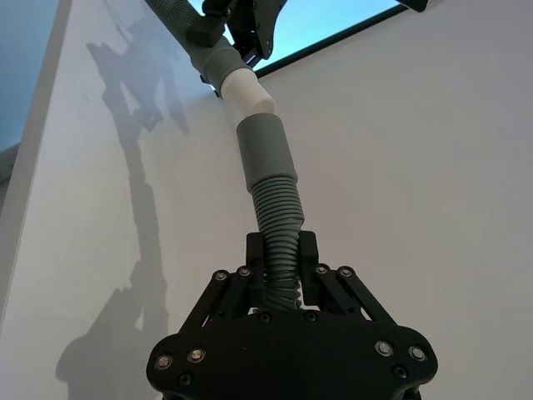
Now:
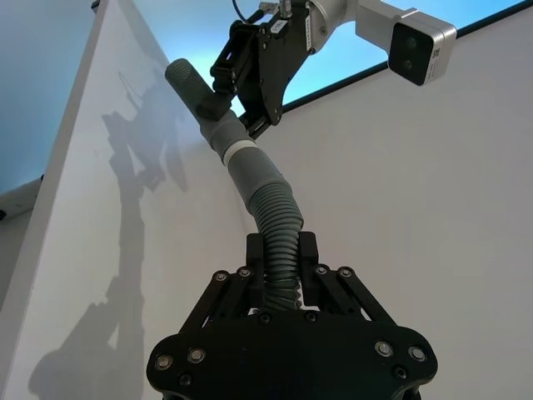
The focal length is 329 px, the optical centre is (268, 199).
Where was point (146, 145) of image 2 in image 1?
[140, 83]
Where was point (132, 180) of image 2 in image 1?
[128, 119]
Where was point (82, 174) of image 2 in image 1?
[71, 109]
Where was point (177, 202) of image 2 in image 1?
[178, 145]
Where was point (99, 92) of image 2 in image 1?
[83, 19]
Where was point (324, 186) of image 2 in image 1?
[327, 133]
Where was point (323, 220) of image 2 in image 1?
[327, 168]
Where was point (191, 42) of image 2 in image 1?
out of view
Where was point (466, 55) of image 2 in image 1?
out of view
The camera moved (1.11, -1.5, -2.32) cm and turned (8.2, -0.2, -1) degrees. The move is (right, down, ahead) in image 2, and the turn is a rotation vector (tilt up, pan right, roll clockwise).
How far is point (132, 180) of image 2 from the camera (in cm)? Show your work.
Match in image 1: (128, 119)
Lens distortion: small
Without the rotation = (128, 119) rotated by (-8.2, 0.2, 1) degrees = (134, 165)
Shift in y = 165 − 180 = -15 px
Pixels from centre = 165 − 199 = -34 px
Depth = (focal length × move down − pixels from centre × move ahead) ÷ shift = (329 × (-1.5) − (-34) × (-2.32)) ÷ (-15) = (-493.5 − 78.88) ÷ (-15) = -572.38 ÷ (-15) = 38.2 cm
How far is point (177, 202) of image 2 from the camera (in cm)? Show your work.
Match in image 1: (178, 145)
Lens distortion: small
Without the rotation = (178, 145) rotated by (-8.2, 0.2, 1) degrees = (181, 191)
Shift in y = 191 − 202 = -11 px
Pixels from centre = 191 − 199 = -8 px
Depth = (focal length × move down − pixels from centre × move ahead) ÷ shift = (329 × (-1.5) − (-8) × (-2.32)) ÷ (-11) = (-493.5 − 18.56) ÷ (-11) = -512.06 ÷ (-11) = 46.6 cm
